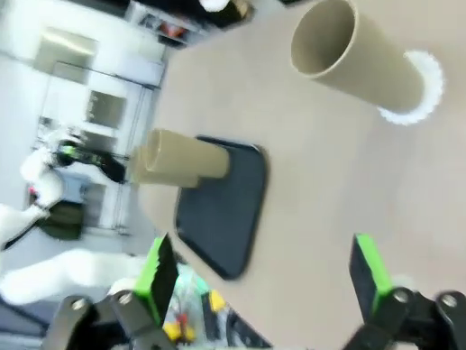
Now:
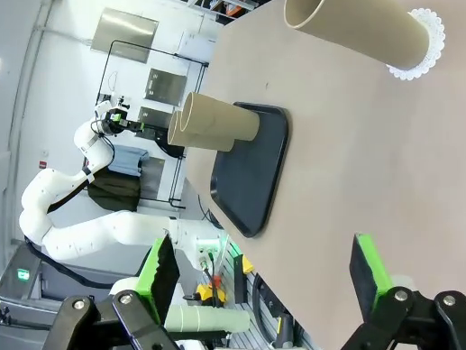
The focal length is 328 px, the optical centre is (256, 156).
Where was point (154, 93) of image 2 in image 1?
[95, 116]
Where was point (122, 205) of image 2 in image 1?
[66, 233]
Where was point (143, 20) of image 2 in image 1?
[85, 39]
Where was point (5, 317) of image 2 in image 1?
out of view
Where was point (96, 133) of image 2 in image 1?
[47, 165]
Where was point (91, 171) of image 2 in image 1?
[46, 208]
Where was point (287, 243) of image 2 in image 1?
[274, 286]
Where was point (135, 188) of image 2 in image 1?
[78, 214]
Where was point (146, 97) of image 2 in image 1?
[86, 120]
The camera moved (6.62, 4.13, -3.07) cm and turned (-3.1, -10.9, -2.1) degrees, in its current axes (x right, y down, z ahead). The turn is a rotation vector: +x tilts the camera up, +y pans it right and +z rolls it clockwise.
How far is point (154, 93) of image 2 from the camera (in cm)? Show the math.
Same point in image 1: (95, 116)
Lens distortion: too large to triangulate
Estimated depth ≈ 425.3 cm
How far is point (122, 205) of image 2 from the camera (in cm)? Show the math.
Same point in image 1: (66, 233)
Lens distortion: too large to triangulate
Estimated depth ≈ 398.2 cm
